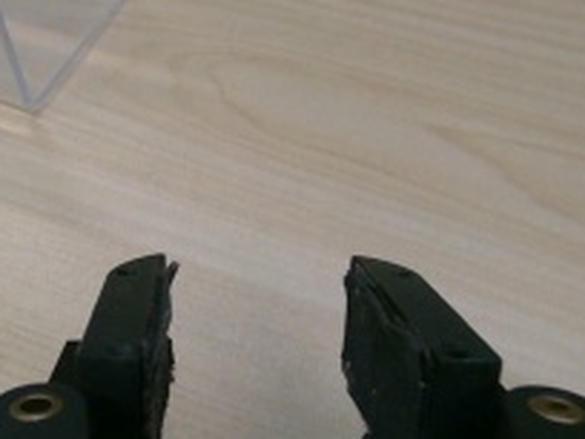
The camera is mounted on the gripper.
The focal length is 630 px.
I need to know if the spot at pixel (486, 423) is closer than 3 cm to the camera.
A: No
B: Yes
A

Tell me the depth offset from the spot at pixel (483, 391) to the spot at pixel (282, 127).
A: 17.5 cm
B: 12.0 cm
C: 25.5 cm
B

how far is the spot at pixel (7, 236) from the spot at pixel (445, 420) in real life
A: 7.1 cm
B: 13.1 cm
B

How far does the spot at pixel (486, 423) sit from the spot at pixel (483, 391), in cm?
0.4 cm

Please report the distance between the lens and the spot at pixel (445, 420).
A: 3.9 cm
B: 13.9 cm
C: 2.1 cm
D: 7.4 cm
D

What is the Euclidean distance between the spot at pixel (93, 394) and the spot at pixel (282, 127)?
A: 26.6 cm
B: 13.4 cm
B

